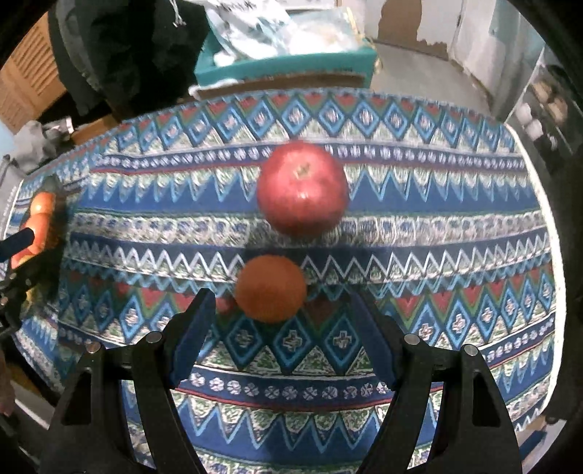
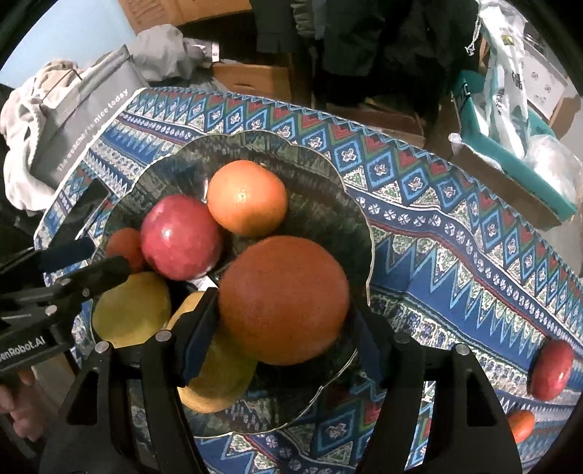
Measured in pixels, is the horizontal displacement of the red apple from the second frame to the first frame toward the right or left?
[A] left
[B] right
B
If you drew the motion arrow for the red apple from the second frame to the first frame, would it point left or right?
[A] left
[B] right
B
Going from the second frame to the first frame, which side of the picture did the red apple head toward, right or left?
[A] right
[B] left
A
